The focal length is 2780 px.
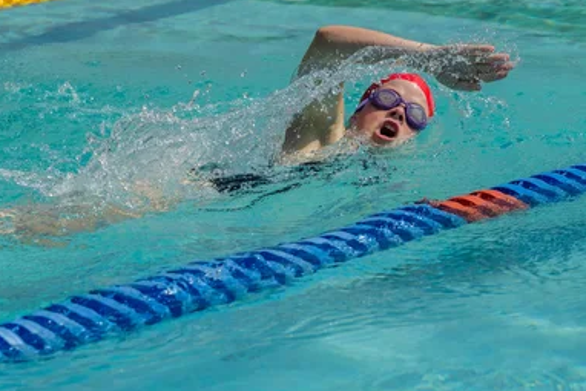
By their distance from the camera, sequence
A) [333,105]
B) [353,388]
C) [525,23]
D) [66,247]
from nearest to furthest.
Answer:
1. [353,388]
2. [66,247]
3. [333,105]
4. [525,23]

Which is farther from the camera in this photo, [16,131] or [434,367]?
[16,131]

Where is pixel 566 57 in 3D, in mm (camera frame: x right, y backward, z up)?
(1087, -10996, 548)

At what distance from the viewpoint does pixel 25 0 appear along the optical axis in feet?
37.8

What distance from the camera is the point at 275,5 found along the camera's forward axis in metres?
12.3

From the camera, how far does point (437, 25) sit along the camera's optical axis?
37.9 feet

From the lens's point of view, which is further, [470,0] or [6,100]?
[470,0]

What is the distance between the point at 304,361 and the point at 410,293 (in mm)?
707

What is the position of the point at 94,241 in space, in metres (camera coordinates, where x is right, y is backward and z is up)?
(-0.54, -7.63, -0.13)

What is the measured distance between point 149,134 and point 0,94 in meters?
1.44

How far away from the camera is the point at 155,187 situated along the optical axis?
828 centimetres

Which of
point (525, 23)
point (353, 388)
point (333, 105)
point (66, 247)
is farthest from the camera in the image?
point (525, 23)

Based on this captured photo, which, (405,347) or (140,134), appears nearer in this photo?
(405,347)

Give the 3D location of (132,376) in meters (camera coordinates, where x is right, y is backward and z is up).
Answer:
(-0.34, -5.96, -0.39)

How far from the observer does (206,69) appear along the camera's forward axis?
10.8 meters

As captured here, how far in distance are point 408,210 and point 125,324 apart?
1.44 meters

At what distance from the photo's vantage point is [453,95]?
10.1 m

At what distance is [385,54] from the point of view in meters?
8.83

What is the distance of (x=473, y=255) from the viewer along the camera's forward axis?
286 inches

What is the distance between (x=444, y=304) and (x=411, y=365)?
0.63 meters

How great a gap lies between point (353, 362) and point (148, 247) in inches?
59.7

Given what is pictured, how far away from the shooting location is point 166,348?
6.19 m

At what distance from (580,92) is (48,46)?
2.30m
